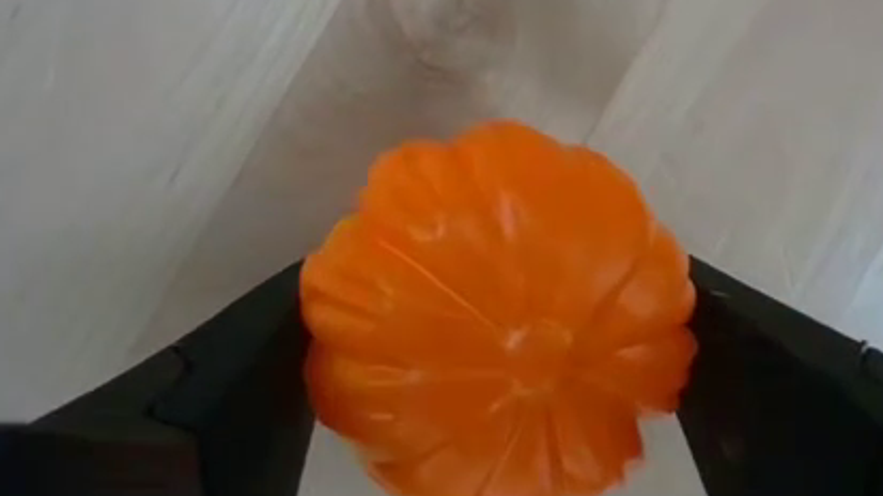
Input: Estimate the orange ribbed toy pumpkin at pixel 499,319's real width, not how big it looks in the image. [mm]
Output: 42 mm
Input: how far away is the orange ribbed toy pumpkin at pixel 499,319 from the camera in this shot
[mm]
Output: 79 mm
